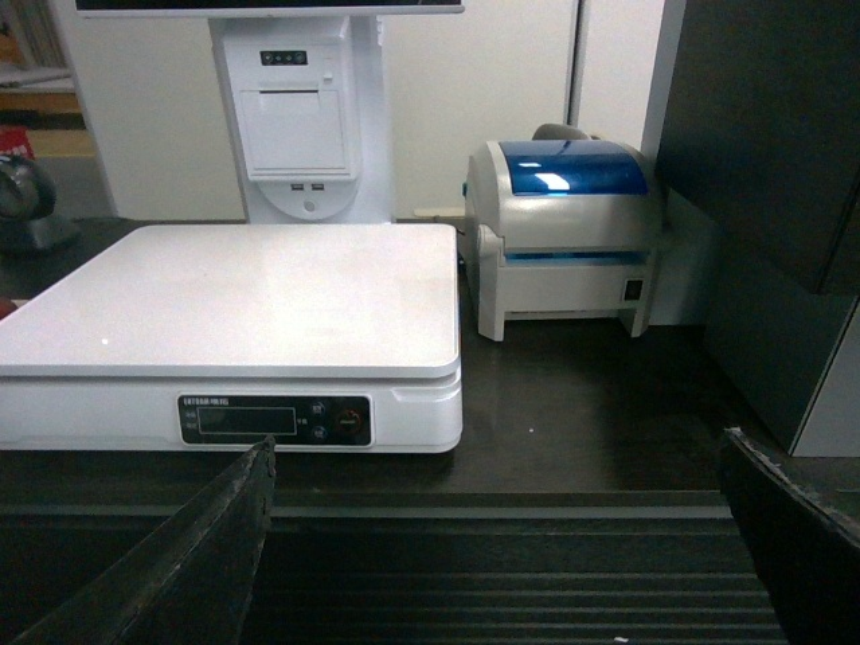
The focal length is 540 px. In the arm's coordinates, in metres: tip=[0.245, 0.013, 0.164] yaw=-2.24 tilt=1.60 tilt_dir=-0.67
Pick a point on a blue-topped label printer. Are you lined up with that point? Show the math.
Blue-topped label printer: at (562, 214)
Spot straight below the gripper: below the image
Offset right in the image ≈ 0.098 m
Offset up in the image ≈ 0.416 m
Image right, in the arm's axes = (cos(yaw), sin(yaw)) = (cos(-2.24), sin(-2.24)) = (-0.620, -0.784)
Image up, in the arm's axes = (-sin(yaw), cos(yaw)) = (0.784, -0.620)
Move = offset right × image right + offset up × image up = 0.098 × (-0.620, -0.784) + 0.416 × (0.784, -0.620) = (0.265, -0.335) m
Target = tip + move = (0.245, 0.013) + (0.265, -0.335) = (0.510, -0.322) m
Length of the move = √(0.265² + (-0.335)²) = 0.427 m
Lined up (within 0.02 m)? 0.427 ≥ 0.02, so no
